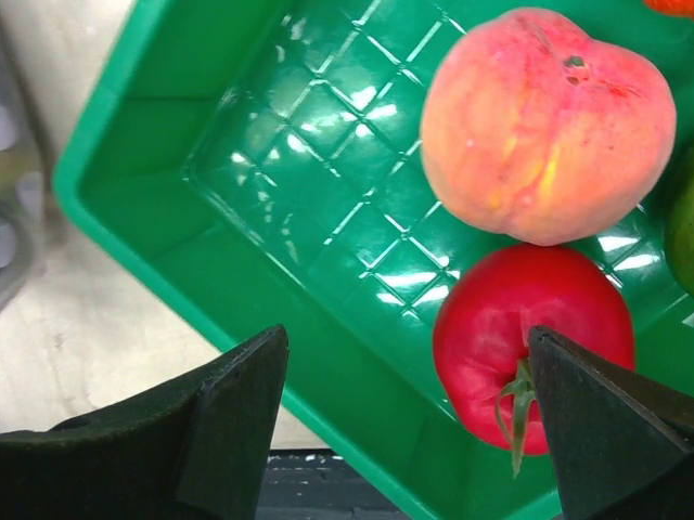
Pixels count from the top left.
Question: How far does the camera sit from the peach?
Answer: 128 mm.

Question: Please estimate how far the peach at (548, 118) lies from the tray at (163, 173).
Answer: 187 mm.

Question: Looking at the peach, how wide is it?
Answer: 74 mm.

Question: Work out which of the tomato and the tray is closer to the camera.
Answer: The tomato.

